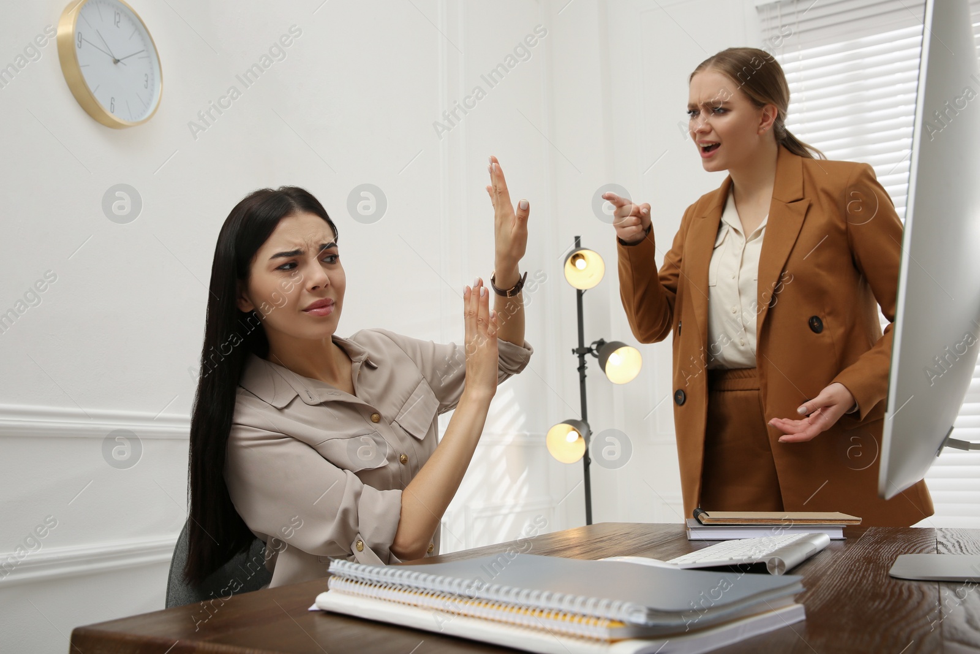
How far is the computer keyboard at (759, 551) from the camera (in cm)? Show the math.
Endpoints: (669, 562), (824, 547)
True span ≈ 17.1 cm
Span in the image = √((824 - 669)² + (562 - 547)²) = 156 px
Focal length ≈ 720 px
Depth = focal length × true span / span in the image = 720 × 17.1 / 156 = 78.9 cm
